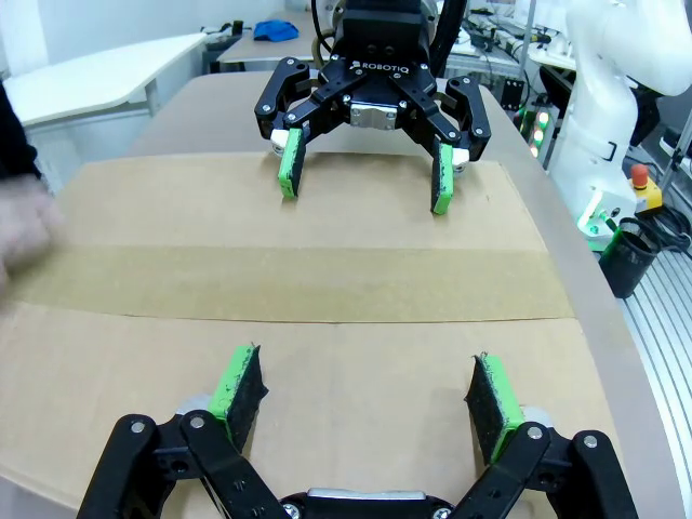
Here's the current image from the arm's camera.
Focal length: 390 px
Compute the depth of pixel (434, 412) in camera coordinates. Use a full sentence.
Along the camera's viewing axis, pixel (434, 412) is 13.7 centimeters out.
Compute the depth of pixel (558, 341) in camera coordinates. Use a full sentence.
Along the camera's viewing axis, pixel (558, 341) is 16.4 centimeters out.
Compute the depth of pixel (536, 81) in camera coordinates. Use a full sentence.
Along the camera's viewing axis, pixel (536, 81) is 179.8 centimeters out.
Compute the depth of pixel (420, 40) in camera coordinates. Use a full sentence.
Along the camera's viewing axis, pixel (420, 40) is 22.4 centimeters out.
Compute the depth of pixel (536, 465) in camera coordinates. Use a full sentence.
Along the camera's viewing axis, pixel (536, 465) is 8.1 centimeters out.
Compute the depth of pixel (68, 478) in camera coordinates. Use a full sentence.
Along the camera's viewing axis, pixel (68, 478) is 10.7 centimeters out.
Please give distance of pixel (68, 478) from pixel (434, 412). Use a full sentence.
The actual distance between pixel (68, 478) and pixel (434, 412) is close to 14.5 centimeters.
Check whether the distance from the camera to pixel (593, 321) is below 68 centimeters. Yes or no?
yes
